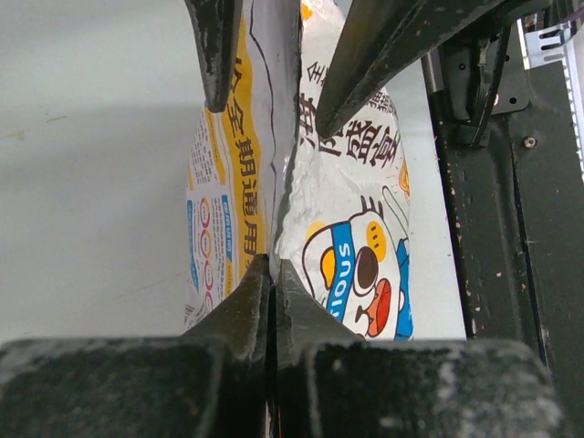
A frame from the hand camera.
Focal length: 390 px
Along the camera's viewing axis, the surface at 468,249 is 0.38 m out.
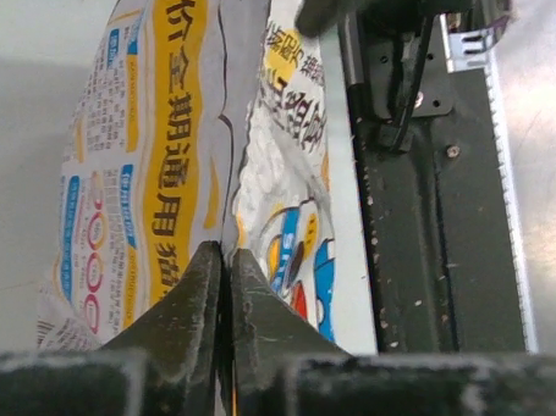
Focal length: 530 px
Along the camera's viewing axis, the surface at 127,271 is 0.19 m out.
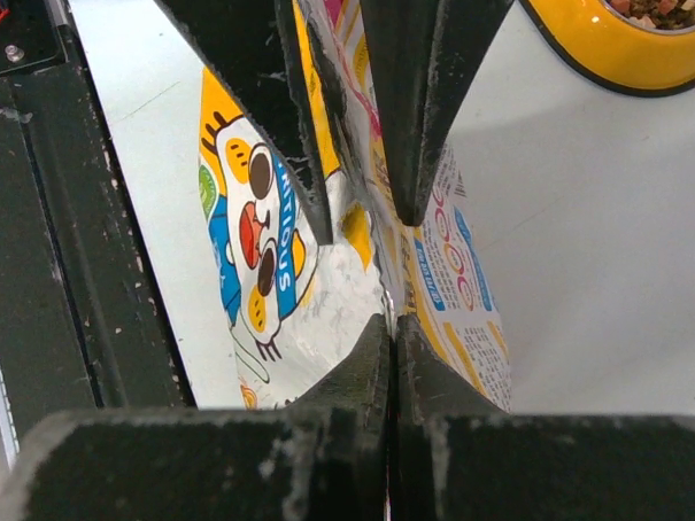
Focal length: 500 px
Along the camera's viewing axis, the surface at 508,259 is 0.42 m out.
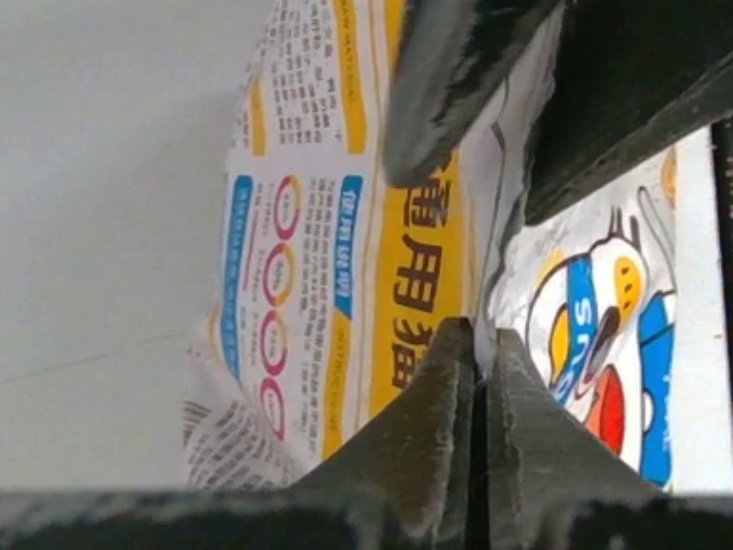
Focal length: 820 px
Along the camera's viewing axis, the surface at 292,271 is 0.21 m out.
